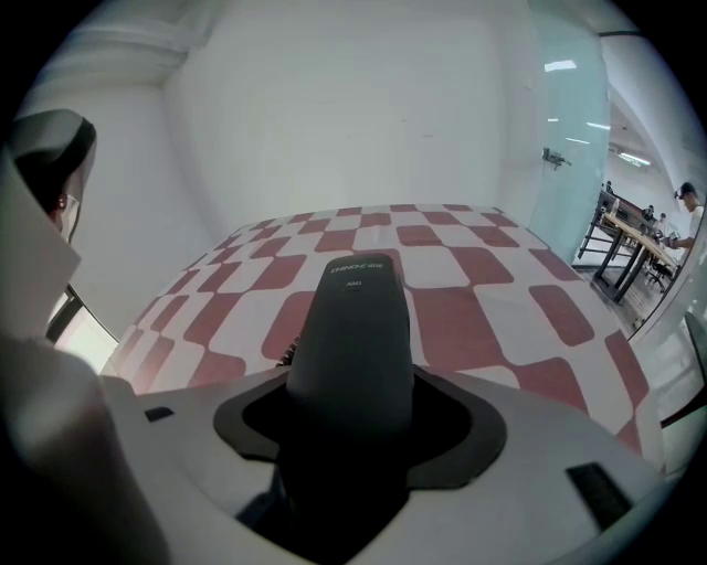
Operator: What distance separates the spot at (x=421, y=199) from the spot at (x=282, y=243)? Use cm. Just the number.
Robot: 86.0
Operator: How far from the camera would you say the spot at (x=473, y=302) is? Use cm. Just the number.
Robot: 14.1
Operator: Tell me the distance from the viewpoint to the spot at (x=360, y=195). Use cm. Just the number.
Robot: 89.2
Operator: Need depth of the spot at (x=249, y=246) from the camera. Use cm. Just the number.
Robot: 33.5
